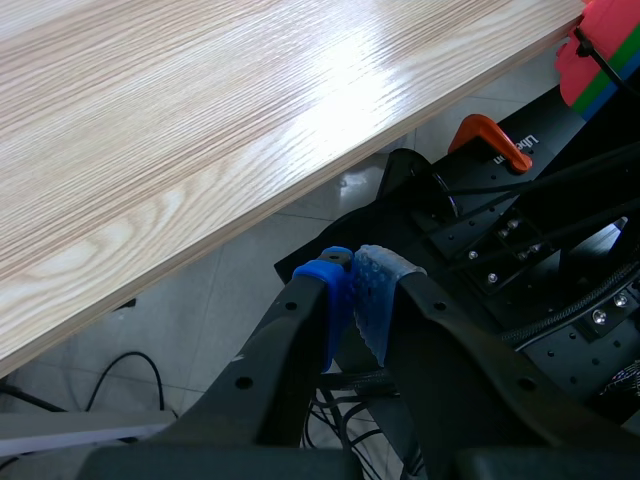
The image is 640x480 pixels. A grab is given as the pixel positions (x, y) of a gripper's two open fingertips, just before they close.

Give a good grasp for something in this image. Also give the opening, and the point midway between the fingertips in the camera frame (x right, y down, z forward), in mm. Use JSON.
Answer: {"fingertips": [[481, 155], [506, 127]], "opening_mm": 54, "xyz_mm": [210, -132, 481]}

